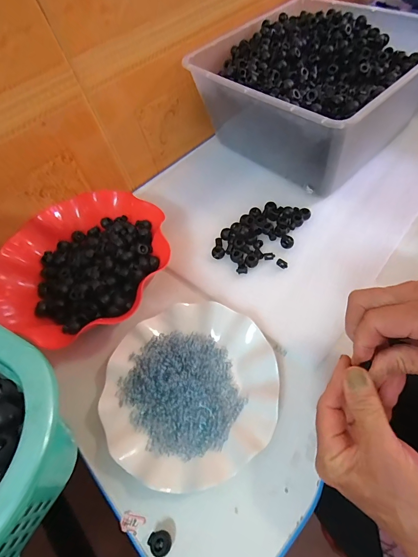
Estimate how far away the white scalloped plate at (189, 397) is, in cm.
33.3
